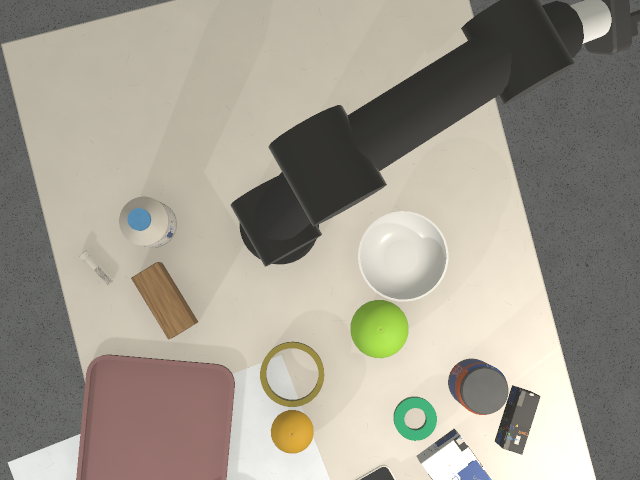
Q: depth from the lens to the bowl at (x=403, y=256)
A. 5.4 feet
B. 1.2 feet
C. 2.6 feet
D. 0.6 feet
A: A
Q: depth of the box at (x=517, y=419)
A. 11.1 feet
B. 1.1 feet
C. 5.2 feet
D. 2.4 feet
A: C
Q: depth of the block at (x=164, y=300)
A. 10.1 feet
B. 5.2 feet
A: B
